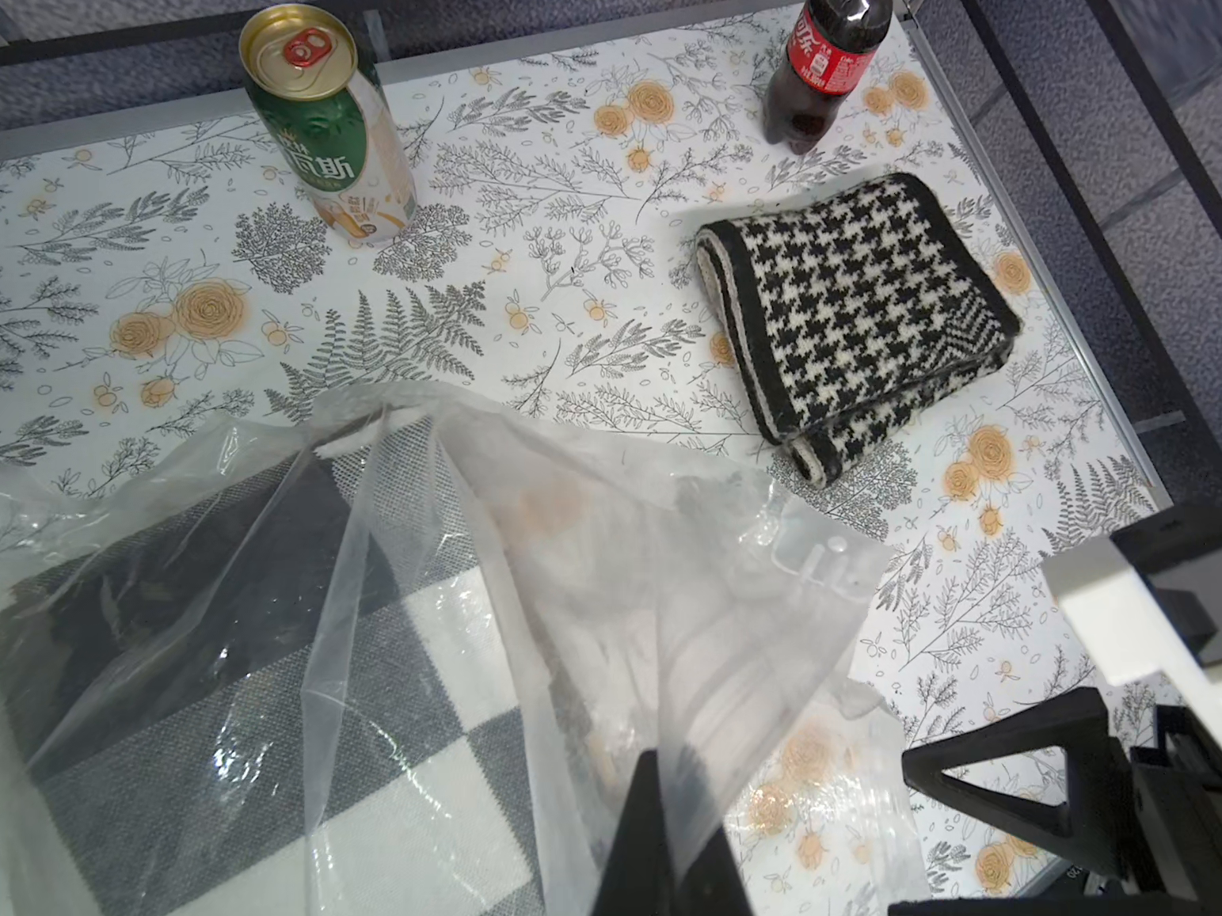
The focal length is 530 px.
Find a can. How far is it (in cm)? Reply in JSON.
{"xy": [312, 77], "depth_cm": 27.0}
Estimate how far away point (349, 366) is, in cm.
35.6
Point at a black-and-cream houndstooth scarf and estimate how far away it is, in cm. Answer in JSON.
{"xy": [866, 318], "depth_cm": 39.7}
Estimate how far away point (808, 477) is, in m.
0.396
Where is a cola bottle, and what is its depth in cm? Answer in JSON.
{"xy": [819, 51], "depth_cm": 38.5}
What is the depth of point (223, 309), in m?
0.346
